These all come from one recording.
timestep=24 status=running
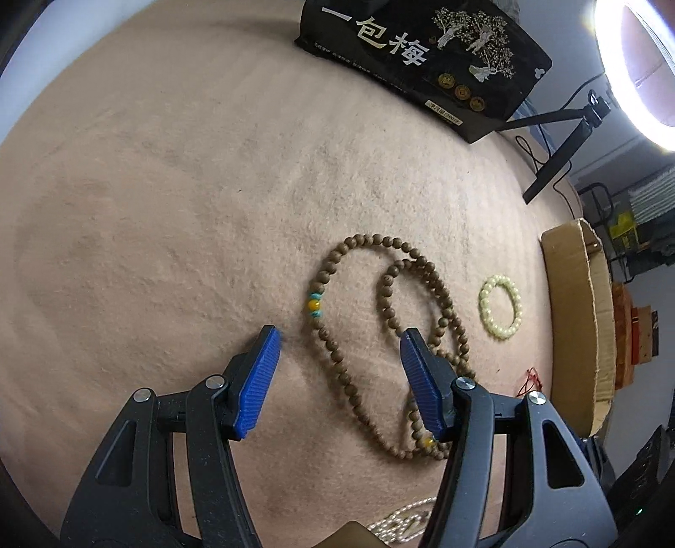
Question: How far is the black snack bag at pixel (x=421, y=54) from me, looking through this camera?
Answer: 0.178m

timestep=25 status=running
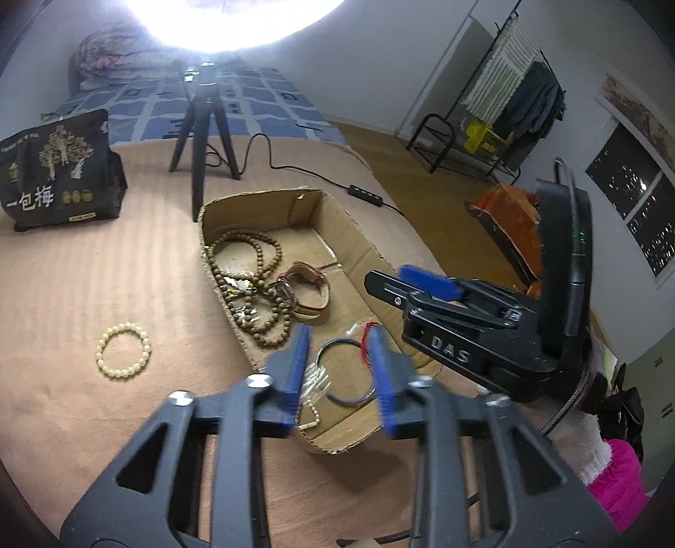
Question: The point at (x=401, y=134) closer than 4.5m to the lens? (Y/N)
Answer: Y

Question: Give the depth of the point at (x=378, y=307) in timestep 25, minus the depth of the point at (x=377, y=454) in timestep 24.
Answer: 0.185m

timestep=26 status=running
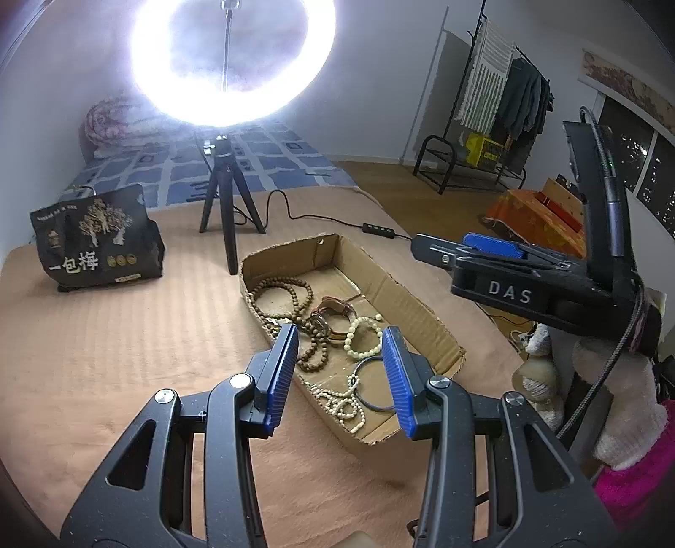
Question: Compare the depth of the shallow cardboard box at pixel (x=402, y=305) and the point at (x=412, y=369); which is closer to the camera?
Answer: the point at (x=412, y=369)

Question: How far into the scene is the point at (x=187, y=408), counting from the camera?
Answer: 0.066m

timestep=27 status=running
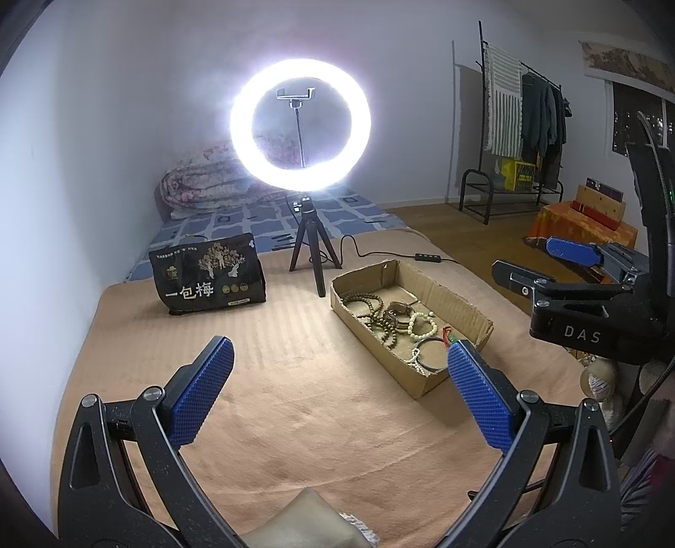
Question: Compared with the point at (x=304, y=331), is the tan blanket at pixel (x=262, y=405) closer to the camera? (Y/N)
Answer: Y

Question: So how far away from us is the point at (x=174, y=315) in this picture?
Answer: 0.480m

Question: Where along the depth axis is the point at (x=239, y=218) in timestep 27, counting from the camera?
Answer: 1.020m

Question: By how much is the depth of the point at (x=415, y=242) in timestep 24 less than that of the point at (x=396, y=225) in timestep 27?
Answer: 0.736m

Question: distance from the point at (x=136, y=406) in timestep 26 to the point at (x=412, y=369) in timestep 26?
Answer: 0.294m

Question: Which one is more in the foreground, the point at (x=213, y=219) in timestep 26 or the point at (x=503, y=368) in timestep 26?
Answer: the point at (x=503, y=368) in timestep 26

